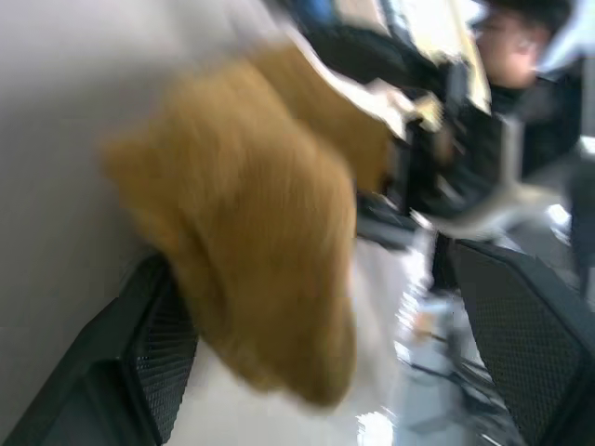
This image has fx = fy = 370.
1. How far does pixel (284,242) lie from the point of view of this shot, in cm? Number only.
7.2
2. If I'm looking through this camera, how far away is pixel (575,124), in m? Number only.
0.118
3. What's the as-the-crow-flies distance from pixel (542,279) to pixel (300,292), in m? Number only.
0.046
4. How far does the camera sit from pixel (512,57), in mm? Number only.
881
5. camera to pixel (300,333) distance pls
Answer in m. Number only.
0.075
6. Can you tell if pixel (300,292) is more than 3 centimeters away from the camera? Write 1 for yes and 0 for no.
1
